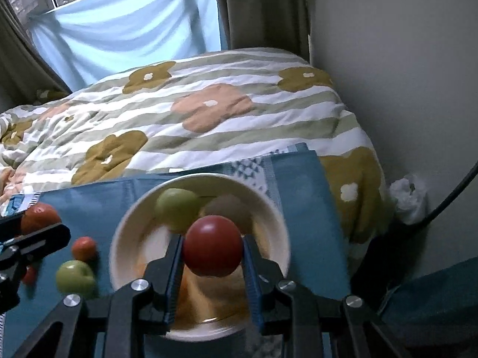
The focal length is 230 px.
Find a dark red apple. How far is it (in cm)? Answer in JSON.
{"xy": [213, 245], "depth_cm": 10.3}
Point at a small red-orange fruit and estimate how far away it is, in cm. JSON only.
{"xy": [84, 248], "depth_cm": 25.8}
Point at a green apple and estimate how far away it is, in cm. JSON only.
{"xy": [75, 277], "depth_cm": 21.6}
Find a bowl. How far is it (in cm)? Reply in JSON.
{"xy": [125, 231], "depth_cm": 26.3}
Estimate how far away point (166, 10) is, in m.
1.09
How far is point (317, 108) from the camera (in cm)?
64.0
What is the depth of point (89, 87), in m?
1.09
